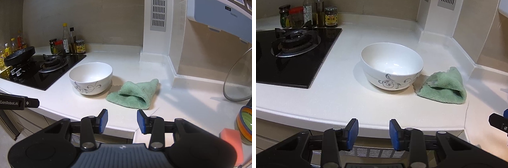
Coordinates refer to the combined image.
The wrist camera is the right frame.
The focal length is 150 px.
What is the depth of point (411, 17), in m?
0.691
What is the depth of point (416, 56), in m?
0.384
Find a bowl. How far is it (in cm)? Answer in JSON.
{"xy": [392, 66], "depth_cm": 42.7}
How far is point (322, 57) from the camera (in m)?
0.446
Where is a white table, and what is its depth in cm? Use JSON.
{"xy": [339, 101], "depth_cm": 32.9}
